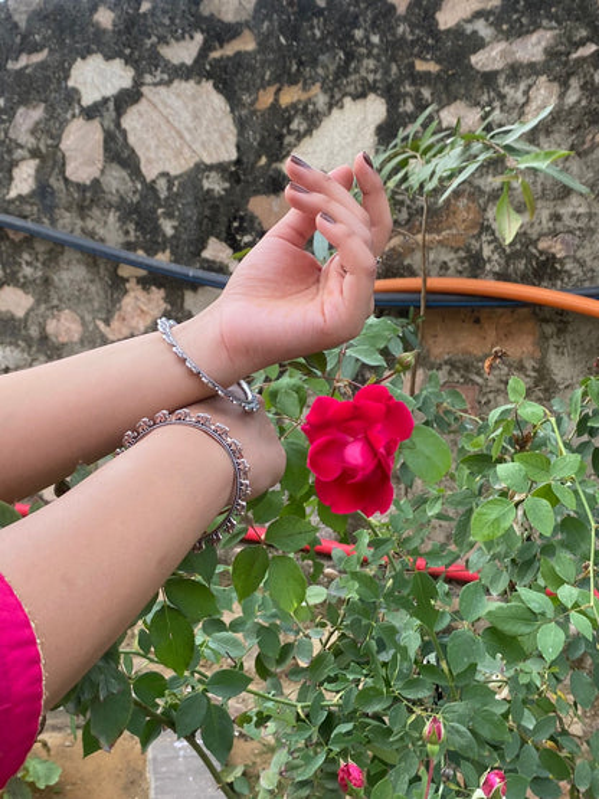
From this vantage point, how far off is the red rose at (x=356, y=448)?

657 mm

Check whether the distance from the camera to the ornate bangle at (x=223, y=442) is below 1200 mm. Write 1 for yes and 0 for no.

1

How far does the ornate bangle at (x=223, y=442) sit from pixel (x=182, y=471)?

36 mm

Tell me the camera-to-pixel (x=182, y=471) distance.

613 mm

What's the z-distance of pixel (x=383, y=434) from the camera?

662 mm

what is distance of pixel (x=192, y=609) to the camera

678 mm

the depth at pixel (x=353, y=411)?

661 mm

